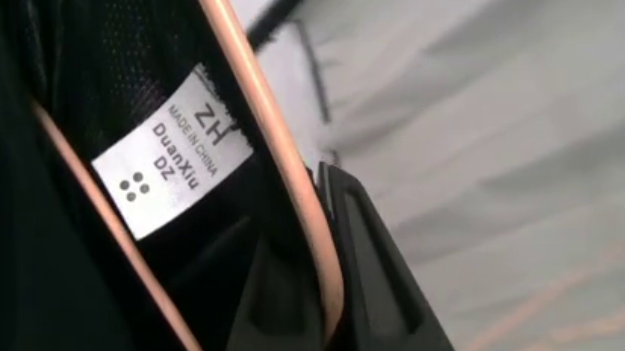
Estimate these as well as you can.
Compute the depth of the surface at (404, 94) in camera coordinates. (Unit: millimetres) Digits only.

1509

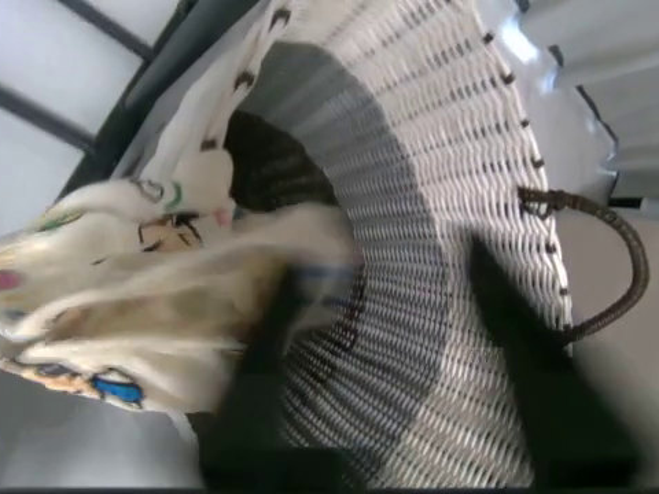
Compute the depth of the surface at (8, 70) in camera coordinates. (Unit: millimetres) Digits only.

529

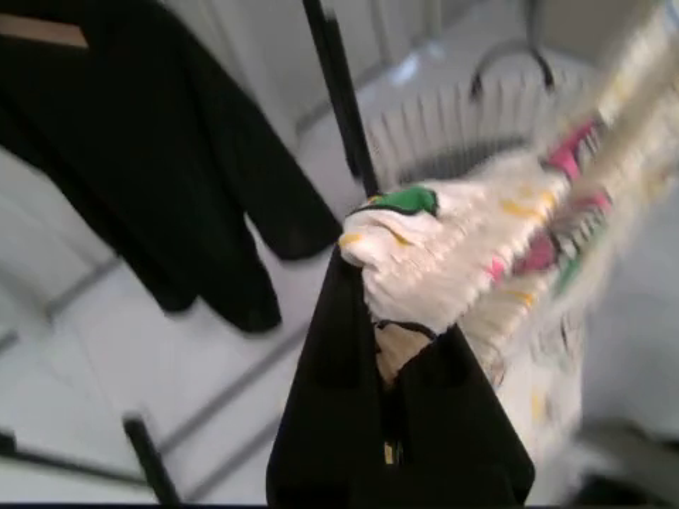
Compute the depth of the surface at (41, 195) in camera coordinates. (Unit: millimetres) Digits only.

1188

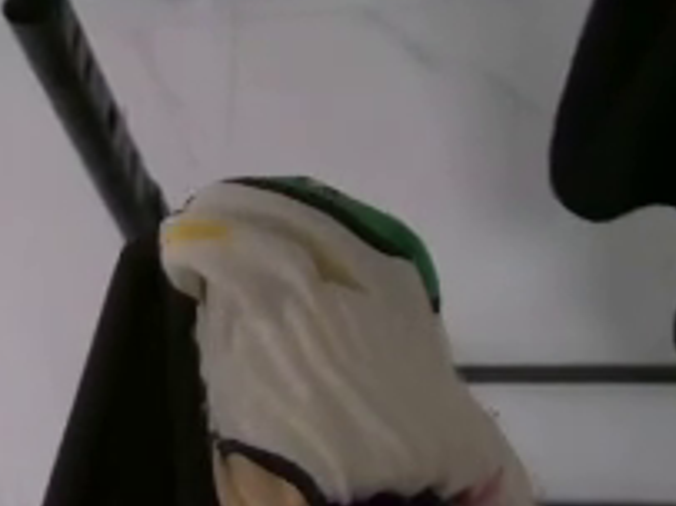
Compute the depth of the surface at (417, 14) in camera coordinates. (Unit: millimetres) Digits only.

1394

